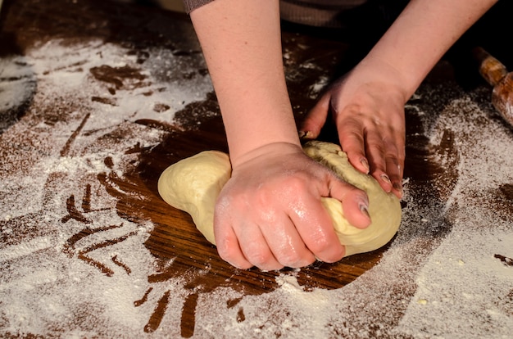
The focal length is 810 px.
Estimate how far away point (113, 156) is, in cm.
88.3
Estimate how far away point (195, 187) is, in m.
0.775
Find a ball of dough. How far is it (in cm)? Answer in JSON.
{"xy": [215, 172], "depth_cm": 78.5}
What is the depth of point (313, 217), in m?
0.699
